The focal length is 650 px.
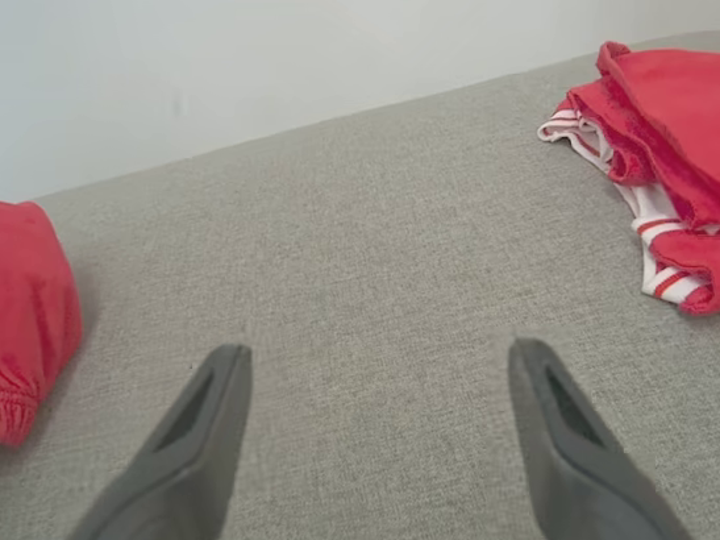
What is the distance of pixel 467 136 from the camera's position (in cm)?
37.3

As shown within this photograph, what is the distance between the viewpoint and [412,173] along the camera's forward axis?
34.4 centimetres

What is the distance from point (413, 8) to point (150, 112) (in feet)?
0.862

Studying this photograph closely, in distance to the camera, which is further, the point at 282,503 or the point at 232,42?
the point at 232,42

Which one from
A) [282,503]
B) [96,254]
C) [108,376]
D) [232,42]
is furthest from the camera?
[232,42]

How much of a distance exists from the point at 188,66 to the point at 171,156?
0.289 feet

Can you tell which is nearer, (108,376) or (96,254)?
(108,376)

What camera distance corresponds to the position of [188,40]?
24.02 inches

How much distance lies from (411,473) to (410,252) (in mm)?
112

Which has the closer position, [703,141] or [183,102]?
[703,141]

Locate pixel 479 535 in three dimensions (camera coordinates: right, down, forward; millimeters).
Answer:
(33, 74, 170)

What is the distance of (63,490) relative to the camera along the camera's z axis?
21.7 cm

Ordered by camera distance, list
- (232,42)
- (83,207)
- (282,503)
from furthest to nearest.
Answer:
1. (232,42)
2. (83,207)
3. (282,503)

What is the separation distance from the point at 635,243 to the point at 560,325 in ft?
0.181

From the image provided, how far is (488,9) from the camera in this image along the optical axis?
61.0 centimetres

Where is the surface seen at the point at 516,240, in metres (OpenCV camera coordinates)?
(0.066, -0.012, 0.270)

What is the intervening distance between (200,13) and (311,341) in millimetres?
450

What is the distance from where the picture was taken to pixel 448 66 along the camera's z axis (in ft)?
2.081

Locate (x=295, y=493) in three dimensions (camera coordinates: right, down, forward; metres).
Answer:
(-0.020, 0.069, 0.195)

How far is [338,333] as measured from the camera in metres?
0.248

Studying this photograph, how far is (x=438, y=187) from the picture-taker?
12.73 inches

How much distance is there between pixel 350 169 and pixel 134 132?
35.4 centimetres

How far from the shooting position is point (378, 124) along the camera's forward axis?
0.431 m
